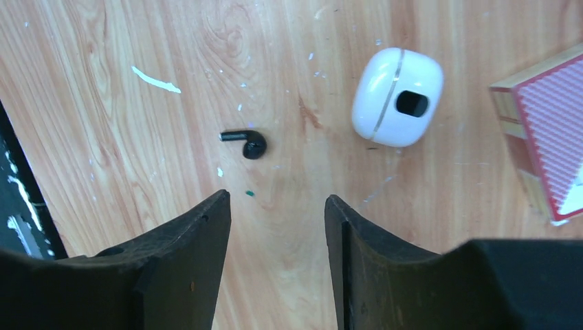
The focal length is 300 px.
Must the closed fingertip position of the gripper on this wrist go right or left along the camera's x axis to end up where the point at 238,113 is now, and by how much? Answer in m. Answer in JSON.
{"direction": "left", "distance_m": 0.026}

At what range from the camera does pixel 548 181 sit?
0.170 metres

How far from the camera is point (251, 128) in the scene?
19.3 cm

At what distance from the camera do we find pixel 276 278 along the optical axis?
22.4 cm

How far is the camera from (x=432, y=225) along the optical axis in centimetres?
20.4

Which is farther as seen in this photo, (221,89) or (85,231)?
(85,231)

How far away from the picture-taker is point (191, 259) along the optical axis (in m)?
0.089

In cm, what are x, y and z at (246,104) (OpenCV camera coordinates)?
(-2.7, -3.7, 18.8)

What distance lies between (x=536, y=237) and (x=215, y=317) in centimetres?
24.5

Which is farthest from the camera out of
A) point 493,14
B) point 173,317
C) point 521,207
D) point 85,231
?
point 85,231

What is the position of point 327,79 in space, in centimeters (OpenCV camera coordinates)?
(2.4, -5.2, 18.1)

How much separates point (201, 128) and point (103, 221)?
10.7cm

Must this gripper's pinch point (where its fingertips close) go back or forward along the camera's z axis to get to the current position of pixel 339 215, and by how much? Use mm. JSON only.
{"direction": "back", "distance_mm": 42}

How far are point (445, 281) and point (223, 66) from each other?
0.568 ft

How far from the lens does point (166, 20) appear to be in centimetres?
17.7

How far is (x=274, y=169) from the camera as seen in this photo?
0.654ft

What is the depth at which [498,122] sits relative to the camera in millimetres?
182

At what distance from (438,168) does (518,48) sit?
0.082 m

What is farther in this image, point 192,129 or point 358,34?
point 192,129

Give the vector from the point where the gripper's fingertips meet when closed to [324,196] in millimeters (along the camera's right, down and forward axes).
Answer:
(30, 5, 54)

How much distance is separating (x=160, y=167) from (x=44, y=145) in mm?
84

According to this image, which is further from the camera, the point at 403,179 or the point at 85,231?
the point at 85,231

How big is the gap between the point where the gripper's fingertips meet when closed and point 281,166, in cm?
5.2

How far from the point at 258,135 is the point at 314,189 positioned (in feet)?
0.174

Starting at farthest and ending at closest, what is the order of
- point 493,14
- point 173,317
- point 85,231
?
point 85,231 → point 493,14 → point 173,317

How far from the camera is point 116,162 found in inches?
8.07

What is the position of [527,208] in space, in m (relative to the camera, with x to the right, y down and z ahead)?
(0.161, 0.031, 0.197)
